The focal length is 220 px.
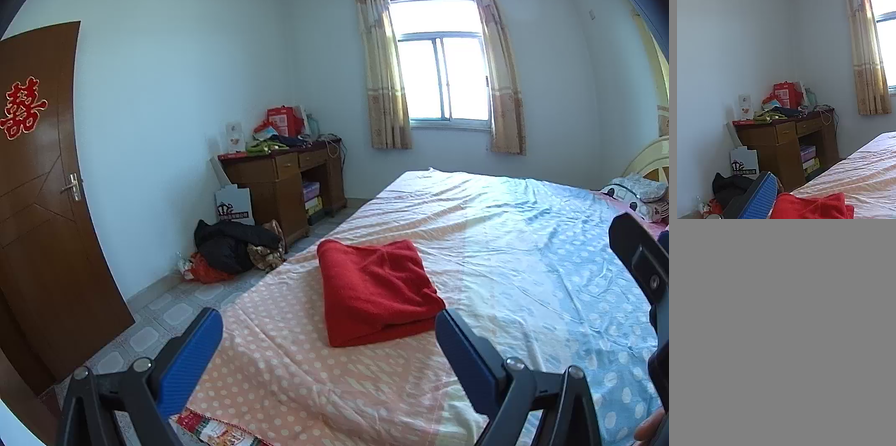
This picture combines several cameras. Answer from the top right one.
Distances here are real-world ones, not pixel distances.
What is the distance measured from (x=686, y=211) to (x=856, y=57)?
2.463m

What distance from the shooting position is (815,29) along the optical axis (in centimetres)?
290.9

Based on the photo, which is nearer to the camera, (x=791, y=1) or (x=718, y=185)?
(x=718, y=185)

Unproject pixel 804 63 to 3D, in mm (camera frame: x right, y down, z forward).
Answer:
(241, -641, 3037)

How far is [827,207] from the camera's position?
44.8 centimetres

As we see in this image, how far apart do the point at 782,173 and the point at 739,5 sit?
6.379ft

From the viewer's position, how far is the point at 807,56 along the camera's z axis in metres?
3.006

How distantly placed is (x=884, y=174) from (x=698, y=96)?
71.21 inches

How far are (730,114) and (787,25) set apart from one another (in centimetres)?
159.2

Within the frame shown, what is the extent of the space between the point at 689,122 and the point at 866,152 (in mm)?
1566

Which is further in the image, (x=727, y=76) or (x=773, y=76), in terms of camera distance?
(x=773, y=76)

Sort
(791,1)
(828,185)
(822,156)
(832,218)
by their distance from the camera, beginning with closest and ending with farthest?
(832,218) → (828,185) → (822,156) → (791,1)

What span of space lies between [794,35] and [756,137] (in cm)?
174.4

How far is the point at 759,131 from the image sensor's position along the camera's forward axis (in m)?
2.060

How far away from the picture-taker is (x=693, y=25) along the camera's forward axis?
1960 mm

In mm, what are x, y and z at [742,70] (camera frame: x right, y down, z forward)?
(-513, -431, 2425)

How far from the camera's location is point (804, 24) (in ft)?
9.927

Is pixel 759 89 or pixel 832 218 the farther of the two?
pixel 759 89

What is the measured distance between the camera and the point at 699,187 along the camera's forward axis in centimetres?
185.1

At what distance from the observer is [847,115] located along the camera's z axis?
2687 millimetres

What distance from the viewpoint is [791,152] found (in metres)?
2.053

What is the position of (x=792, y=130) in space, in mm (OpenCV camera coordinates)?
(51, 201, 2108)

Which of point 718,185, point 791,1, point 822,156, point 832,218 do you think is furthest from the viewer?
point 791,1
